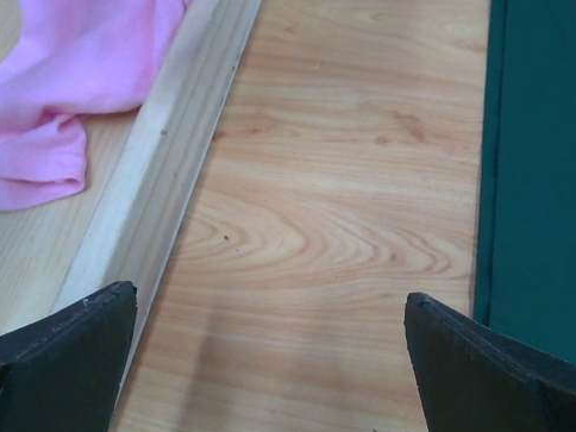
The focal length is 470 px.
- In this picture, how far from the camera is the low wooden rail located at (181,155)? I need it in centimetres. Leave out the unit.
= 23.3
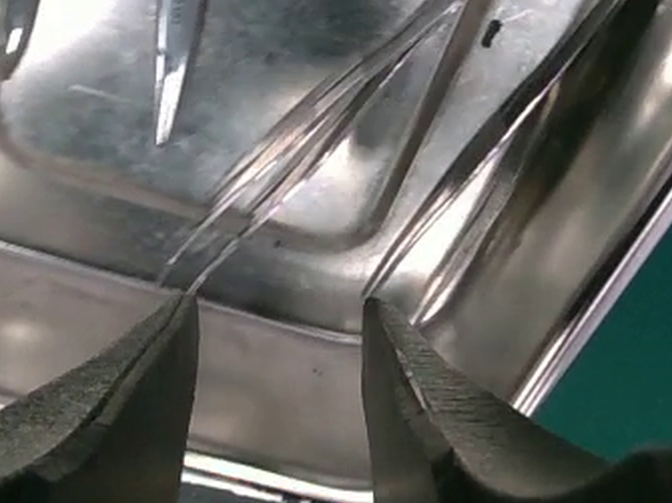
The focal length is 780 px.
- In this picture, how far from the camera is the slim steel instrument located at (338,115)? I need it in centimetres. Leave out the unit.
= 16.8
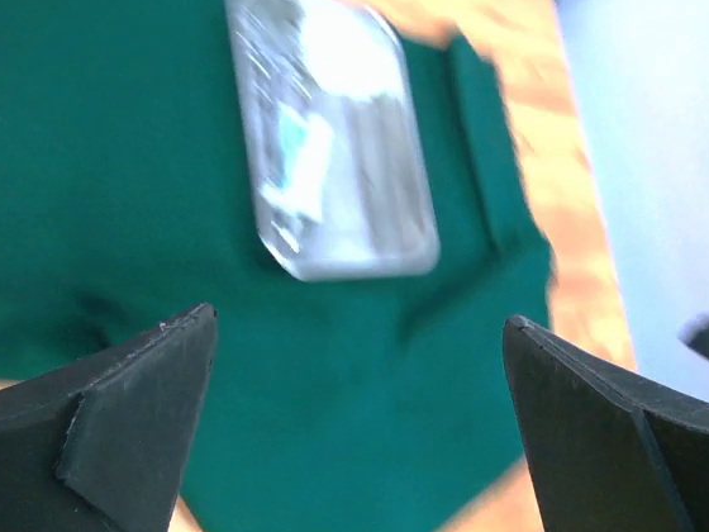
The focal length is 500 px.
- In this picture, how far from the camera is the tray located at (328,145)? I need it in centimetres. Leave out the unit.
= 44.2
